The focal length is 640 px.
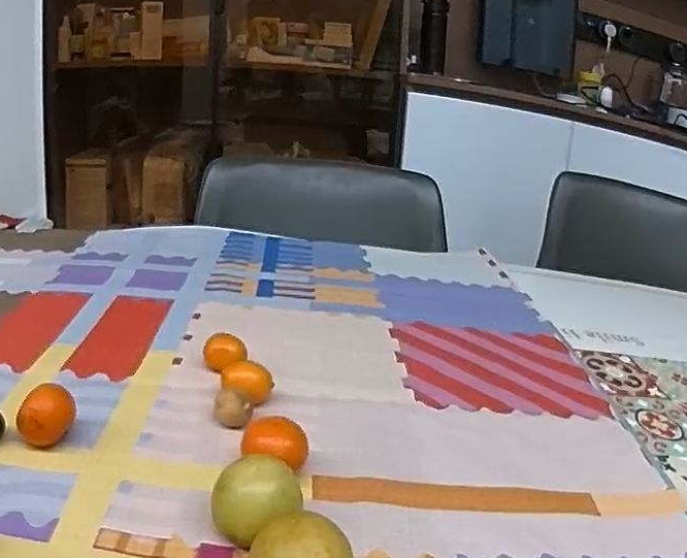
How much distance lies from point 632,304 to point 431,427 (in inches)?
20.66

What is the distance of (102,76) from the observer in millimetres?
1472

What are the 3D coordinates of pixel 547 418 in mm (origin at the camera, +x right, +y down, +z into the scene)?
(170, 106, 494)

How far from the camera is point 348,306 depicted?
26.33 inches

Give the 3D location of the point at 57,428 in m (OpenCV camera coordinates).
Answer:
(-0.175, 0.091, 0.355)

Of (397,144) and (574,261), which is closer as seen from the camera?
(574,261)

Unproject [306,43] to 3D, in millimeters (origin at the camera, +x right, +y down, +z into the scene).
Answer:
(-67, -578, 1493)

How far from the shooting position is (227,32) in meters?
1.38

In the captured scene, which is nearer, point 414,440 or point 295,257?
point 414,440

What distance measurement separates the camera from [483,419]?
478 millimetres

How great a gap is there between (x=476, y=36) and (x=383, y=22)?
16.39 inches

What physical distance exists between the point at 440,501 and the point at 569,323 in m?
0.41

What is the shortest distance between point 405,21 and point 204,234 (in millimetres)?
820

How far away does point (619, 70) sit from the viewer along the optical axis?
1725 millimetres

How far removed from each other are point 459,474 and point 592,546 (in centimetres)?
10.2

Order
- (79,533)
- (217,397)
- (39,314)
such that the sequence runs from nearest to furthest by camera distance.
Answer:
(79,533), (217,397), (39,314)

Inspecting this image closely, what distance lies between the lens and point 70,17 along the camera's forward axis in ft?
4.58

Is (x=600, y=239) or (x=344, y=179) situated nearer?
(x=344, y=179)

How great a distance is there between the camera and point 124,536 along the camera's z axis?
300mm

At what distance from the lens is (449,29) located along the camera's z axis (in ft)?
5.53

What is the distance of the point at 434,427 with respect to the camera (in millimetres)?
457

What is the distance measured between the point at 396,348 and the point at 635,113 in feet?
4.56

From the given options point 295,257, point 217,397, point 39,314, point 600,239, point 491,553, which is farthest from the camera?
point 600,239
